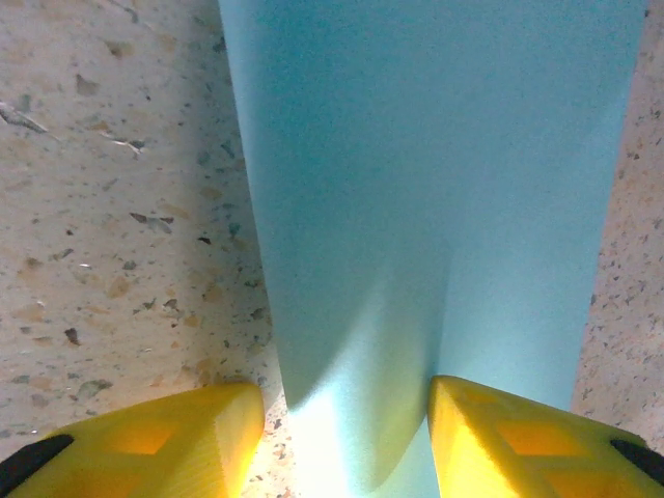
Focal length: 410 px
Operator: How far to go forward till I'm level with the light-blue paper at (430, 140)?
A) 0.5 inches
B) 1.0 inches
Robot: A) 0.5 inches
Operator: For a straight-on approach to the light-blue paper, what lateral and vertical repositioning does the gripper need first?
A) right by 0.7 inches and down by 2.2 inches
B) right by 0.7 inches and up by 2.2 inches
Robot: B) right by 0.7 inches and up by 2.2 inches
